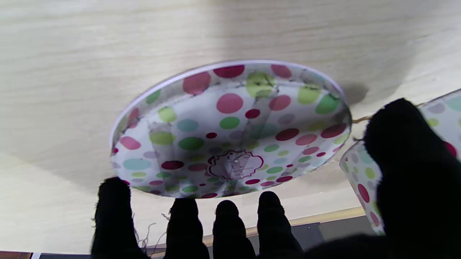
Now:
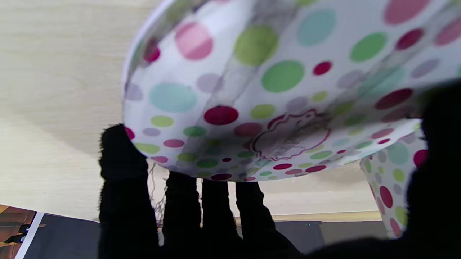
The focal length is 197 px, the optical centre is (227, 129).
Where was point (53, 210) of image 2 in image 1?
[51, 249]
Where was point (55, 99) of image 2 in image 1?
[63, 148]
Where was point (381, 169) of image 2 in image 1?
[356, 169]
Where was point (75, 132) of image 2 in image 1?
[79, 172]
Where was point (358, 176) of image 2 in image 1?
[340, 176]
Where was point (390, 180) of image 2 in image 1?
[364, 178]
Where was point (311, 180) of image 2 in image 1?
[301, 184]
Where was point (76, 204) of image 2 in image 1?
[76, 238]
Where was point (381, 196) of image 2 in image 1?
[360, 193]
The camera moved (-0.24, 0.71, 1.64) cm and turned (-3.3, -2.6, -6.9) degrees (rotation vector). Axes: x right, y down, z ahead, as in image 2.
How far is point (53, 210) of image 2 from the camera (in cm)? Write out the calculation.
In image 1: (51, 249)
Lens distortion: small
With the camera's turn undone = (51, 249) rotated by (3.3, 2.6, 6.9) degrees = (60, 210)
Parallax in x = 60 − 53 = 7 px, too small to triangulate
Depth by eye ≈ 32.1 cm
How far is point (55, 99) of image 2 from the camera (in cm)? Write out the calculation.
In image 1: (63, 148)
Lens distortion: small
With the camera's turn undone = (63, 148) rotated by (3.3, 2.6, 6.9) degrees = (77, 118)
Parallax in x = 77 − 55 = 22 px
Pixels from centre = 77 − 227 = -150 px
Depth = (focal length × move right − pixels from centre × move ahead) ÷ parallax = (197 × (-0.24) − (-150) × 1.64) ÷ 22 = (-47.28 − (-246)) ÷ 22 = 198.72 ÷ 22 = 9.0 cm
